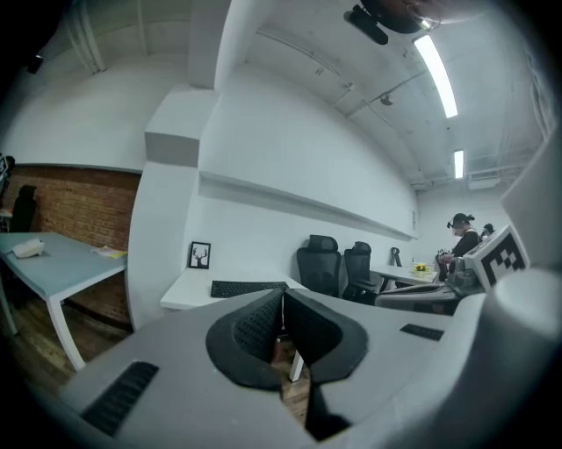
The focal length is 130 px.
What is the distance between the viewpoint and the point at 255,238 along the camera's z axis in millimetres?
1145

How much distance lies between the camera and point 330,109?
1.489 metres

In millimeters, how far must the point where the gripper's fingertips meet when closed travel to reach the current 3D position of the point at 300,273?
1166

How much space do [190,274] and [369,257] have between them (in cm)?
197.1

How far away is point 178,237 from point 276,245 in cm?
79.8

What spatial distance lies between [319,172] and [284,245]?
817mm

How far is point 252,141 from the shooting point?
990 millimetres

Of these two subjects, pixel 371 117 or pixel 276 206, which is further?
pixel 371 117

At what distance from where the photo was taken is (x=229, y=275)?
882mm

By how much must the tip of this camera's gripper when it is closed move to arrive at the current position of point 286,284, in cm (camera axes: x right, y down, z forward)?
(2.5, 33.0, 66.8)

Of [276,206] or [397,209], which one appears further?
[397,209]

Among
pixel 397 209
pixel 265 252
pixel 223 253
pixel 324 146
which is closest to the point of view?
pixel 223 253

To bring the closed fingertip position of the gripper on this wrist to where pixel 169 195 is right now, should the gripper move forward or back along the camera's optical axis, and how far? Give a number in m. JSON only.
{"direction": "forward", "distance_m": 0.608}

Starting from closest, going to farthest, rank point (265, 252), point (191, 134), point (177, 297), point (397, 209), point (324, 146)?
1. point (177, 297)
2. point (191, 134)
3. point (265, 252)
4. point (324, 146)
5. point (397, 209)

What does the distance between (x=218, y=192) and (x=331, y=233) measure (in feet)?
4.270

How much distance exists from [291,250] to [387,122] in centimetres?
255.3

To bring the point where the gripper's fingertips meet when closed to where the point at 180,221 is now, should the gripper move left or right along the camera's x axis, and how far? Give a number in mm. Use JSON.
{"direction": "left", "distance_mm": 666}

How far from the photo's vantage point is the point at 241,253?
1081 mm

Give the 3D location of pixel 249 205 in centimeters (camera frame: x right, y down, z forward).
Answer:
(-27.8, -15.4, 114.3)

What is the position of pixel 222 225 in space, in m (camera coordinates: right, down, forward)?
(-0.482, 0.023, 1.033)

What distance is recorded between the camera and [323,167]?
1.312m

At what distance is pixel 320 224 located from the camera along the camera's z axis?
147.4 cm

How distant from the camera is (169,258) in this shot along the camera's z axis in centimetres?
69.5

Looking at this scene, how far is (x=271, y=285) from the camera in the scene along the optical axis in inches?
28.38

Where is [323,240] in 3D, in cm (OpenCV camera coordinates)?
(43.7, 18.4, 133.1)

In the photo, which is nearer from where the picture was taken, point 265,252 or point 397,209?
point 265,252

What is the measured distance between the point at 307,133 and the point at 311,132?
6.0 cm
